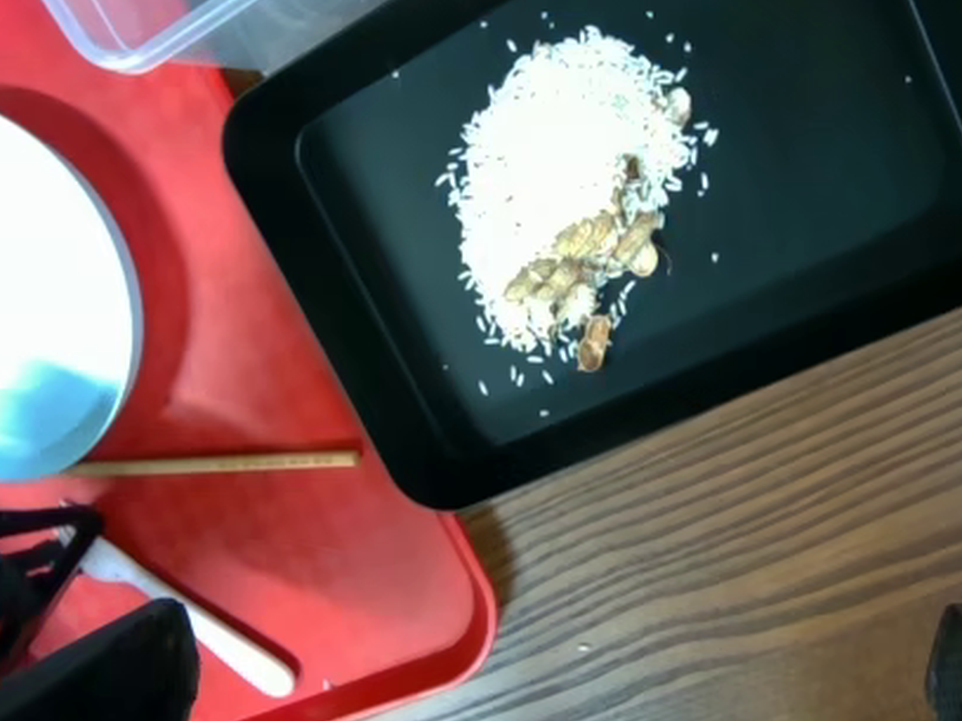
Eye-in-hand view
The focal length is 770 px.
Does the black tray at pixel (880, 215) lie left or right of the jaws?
right
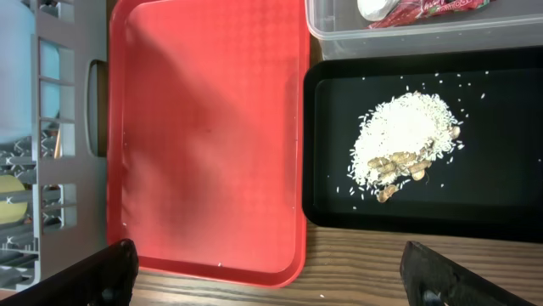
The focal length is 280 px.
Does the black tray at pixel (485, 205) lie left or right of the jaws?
right
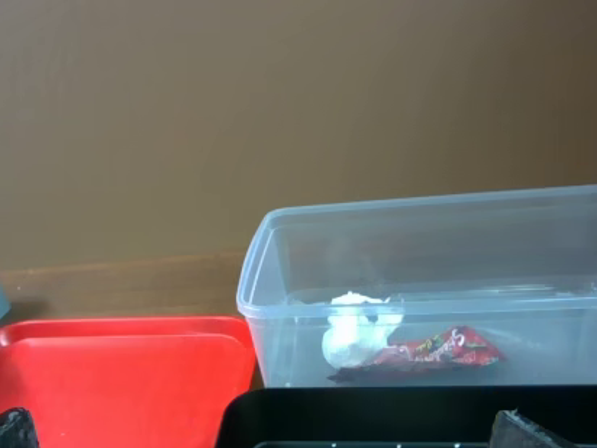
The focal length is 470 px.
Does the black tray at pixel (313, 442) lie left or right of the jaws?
right
